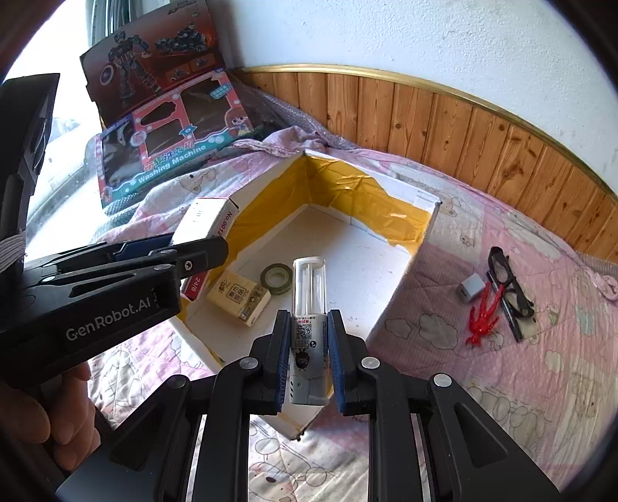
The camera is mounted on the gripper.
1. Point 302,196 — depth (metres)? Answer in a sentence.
The camera is separated from point 302,196 by 0.413 m.
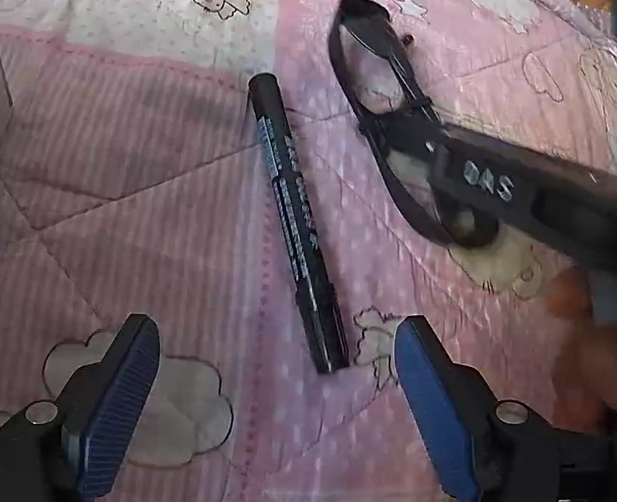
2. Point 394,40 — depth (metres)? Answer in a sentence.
The camera is separated from point 394,40 by 0.222 m.
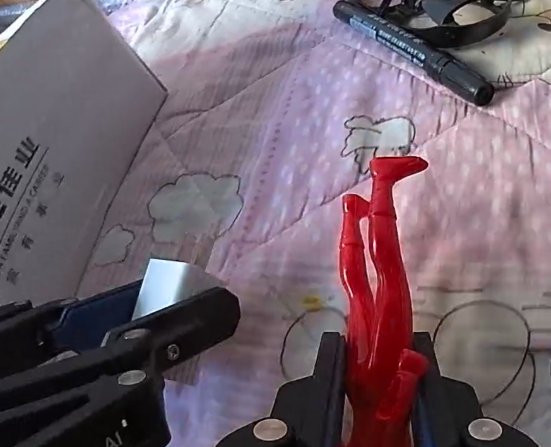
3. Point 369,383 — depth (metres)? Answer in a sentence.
The camera is separated from point 369,383 by 0.099 m.
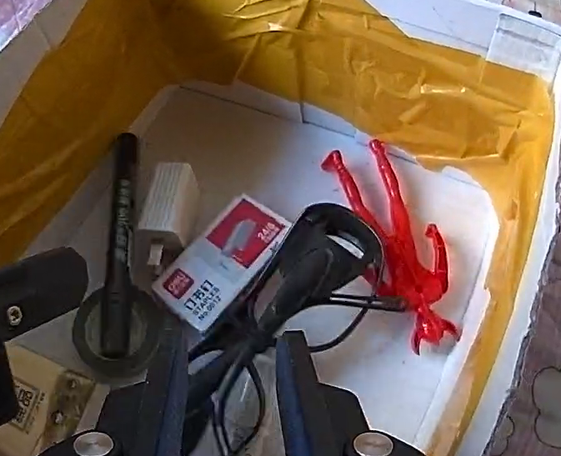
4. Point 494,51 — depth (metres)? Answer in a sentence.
The camera is separated from point 494,51 by 0.197 m.
